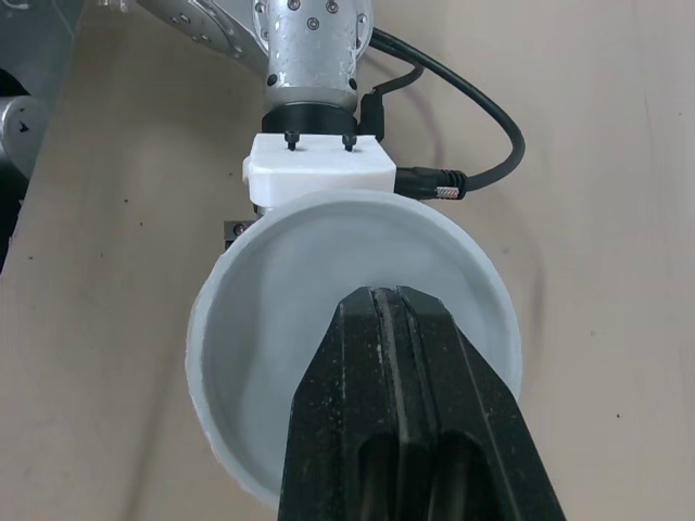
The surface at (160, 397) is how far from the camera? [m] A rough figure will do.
0.21
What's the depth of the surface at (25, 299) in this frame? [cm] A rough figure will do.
21
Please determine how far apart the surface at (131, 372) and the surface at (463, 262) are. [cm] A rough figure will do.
18
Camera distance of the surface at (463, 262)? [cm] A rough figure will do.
10
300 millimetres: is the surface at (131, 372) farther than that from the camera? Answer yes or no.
No
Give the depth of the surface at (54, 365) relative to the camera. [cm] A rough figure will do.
21
